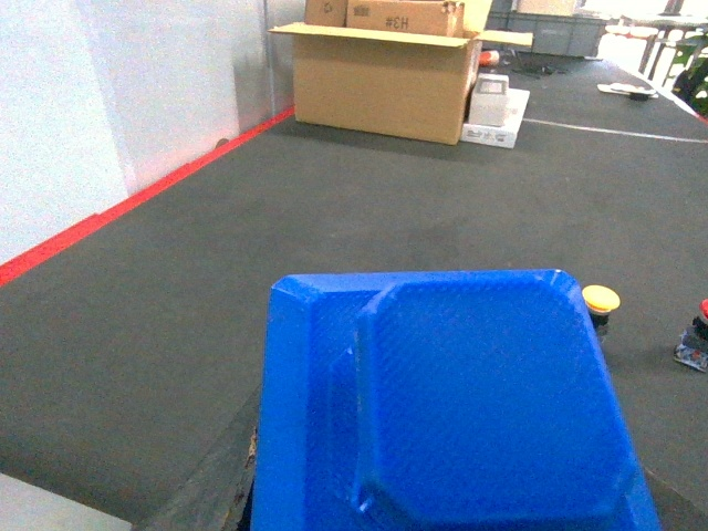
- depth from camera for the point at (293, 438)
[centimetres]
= 6.3
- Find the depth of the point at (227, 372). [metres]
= 0.491
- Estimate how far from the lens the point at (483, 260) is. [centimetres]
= 70.8
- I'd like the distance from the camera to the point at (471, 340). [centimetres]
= 6.3
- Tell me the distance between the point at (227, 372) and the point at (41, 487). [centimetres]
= 18.6
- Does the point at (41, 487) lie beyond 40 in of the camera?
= No
